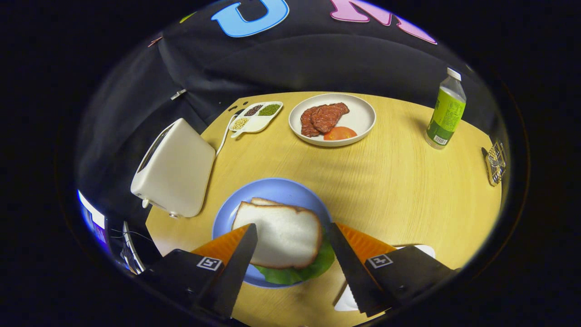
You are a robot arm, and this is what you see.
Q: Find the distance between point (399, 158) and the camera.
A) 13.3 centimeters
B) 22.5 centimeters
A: B)
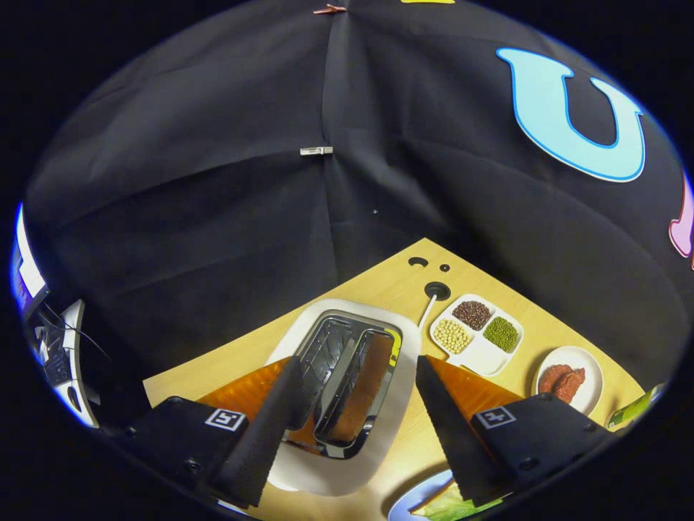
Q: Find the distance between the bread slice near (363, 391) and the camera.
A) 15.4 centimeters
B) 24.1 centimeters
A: A)
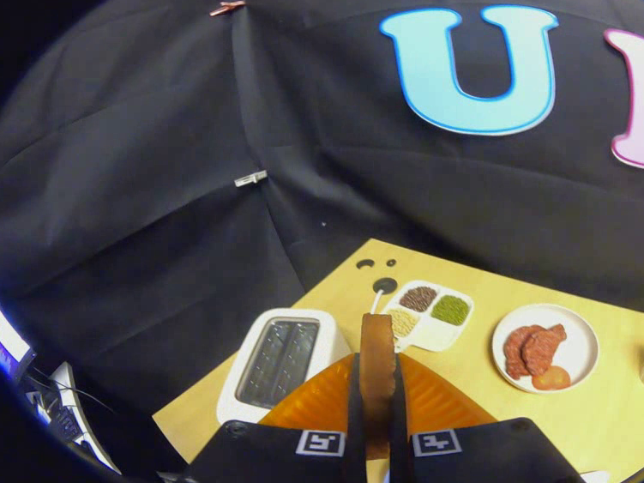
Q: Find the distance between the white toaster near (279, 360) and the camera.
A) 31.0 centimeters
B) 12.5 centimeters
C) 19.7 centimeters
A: A)
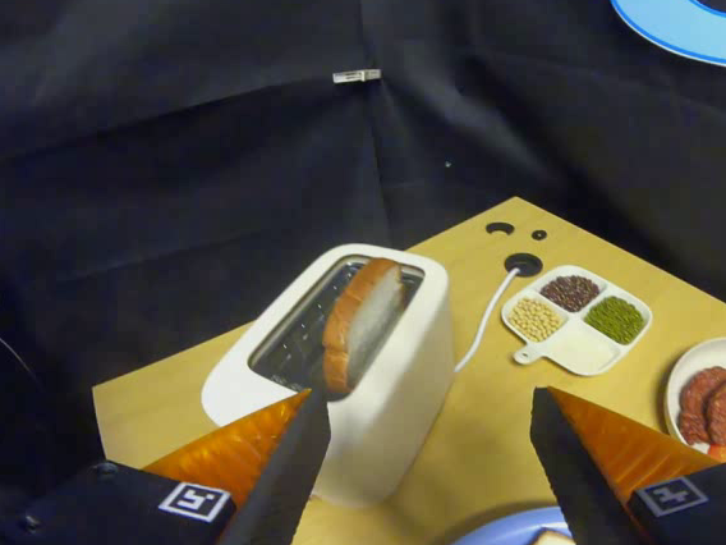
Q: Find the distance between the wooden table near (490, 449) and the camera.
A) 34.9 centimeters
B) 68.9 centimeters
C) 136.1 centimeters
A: A)
